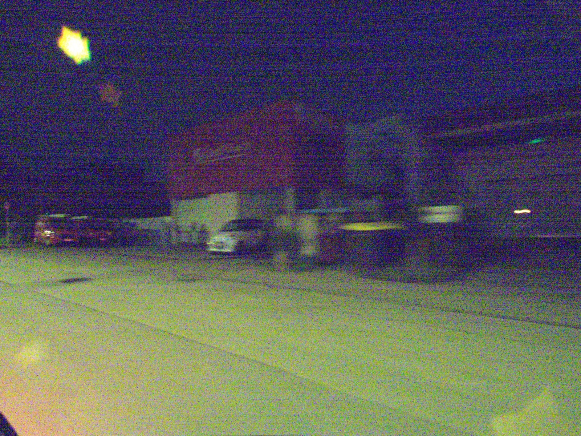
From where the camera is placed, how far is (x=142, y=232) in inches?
1024

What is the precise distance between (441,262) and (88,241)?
24940 millimetres

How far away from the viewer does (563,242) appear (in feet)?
46.0

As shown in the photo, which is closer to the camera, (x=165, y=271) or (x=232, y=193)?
(x=165, y=271)

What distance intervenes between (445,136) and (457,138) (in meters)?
2.77

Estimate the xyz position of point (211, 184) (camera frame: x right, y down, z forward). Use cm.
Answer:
(-464, -190, 2094)

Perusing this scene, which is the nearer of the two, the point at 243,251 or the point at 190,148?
the point at 243,251

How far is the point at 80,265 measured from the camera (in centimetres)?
1269

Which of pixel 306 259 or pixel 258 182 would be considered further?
pixel 258 182

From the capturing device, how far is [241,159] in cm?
1945

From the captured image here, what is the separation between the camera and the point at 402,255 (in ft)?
30.8

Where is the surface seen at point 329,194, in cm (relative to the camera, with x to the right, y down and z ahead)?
(216, -130, 2044)

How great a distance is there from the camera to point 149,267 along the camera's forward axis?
39.4 ft

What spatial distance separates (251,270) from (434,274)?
193 inches

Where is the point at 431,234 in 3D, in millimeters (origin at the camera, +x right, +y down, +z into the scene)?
(3767, 418, 10028)

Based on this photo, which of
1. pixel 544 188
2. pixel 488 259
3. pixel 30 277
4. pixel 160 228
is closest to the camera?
pixel 30 277

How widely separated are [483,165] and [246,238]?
11.5 metres

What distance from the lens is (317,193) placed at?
19686 mm

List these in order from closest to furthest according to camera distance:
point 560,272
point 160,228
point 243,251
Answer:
point 560,272 → point 243,251 → point 160,228

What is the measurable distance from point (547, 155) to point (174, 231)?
20.0 m

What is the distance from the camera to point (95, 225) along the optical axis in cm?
2832

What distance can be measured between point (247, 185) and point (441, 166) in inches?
369

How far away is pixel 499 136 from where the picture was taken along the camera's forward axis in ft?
56.8
